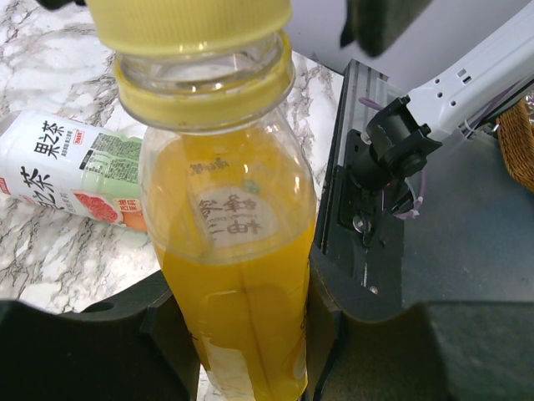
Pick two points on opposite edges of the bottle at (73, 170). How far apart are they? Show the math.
Physical size ≈ 8.8 cm
Edge pixels: (64, 209), (85, 124)
Apparent size = √((85 - 64)² + (209 - 124)²) = 88 px
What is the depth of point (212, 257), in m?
0.073
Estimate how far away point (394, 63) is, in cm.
67.8
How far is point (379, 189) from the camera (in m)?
0.503
